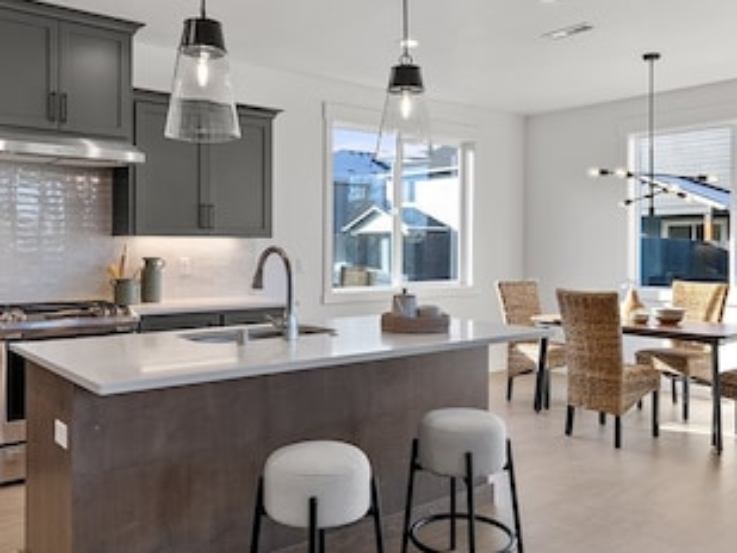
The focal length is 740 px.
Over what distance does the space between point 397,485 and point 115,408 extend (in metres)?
1.41

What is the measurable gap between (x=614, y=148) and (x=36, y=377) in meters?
5.58

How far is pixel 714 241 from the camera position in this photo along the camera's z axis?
6272mm

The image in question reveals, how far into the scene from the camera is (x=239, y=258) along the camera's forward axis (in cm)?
549

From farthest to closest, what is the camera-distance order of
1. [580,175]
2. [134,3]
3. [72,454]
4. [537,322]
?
[580,175]
[537,322]
[134,3]
[72,454]

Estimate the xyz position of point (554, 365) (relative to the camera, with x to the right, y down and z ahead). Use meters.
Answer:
(1.73, 0.82, 6.95)

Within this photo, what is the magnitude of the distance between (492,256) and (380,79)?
2.29 metres

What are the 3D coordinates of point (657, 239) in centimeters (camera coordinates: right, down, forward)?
(262, -35, 671)

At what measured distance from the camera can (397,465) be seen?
3.37 m

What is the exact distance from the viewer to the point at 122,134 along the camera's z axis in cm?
438

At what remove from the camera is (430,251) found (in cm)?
703

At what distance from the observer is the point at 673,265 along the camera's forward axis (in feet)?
21.7

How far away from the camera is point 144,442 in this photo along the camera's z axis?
2582 mm

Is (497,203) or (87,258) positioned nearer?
(87,258)

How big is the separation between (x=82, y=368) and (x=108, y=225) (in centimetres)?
269

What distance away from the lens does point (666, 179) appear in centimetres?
650

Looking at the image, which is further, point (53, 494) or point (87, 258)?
point (87, 258)

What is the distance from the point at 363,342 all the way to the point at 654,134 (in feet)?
15.3

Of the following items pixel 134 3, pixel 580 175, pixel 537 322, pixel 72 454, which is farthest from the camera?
pixel 580 175

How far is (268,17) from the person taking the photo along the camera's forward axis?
432 centimetres

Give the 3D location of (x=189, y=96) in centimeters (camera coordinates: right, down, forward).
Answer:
(-64, -65, 260)

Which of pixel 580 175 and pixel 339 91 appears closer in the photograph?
pixel 339 91

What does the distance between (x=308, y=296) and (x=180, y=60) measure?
3403 millimetres
